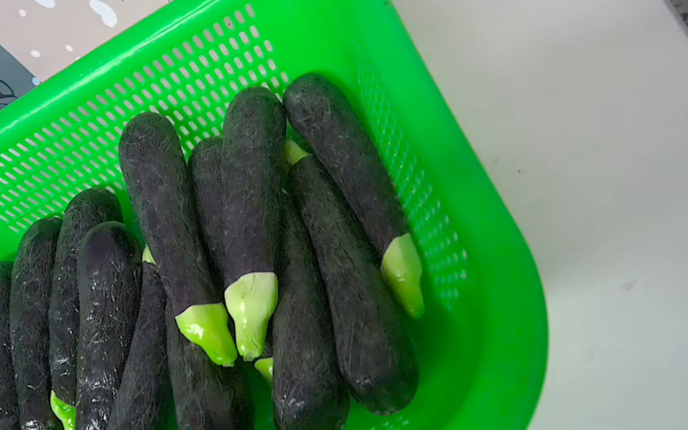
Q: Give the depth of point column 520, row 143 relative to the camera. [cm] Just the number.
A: 27.7
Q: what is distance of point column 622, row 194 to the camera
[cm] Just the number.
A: 25.3
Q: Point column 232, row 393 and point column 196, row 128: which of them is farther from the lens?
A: point column 196, row 128
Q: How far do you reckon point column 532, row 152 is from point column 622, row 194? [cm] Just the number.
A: 4.9
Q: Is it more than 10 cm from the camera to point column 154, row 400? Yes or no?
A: Yes.
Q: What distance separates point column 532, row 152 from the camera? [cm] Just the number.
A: 27.3
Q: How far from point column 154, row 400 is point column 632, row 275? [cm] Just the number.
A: 26.2
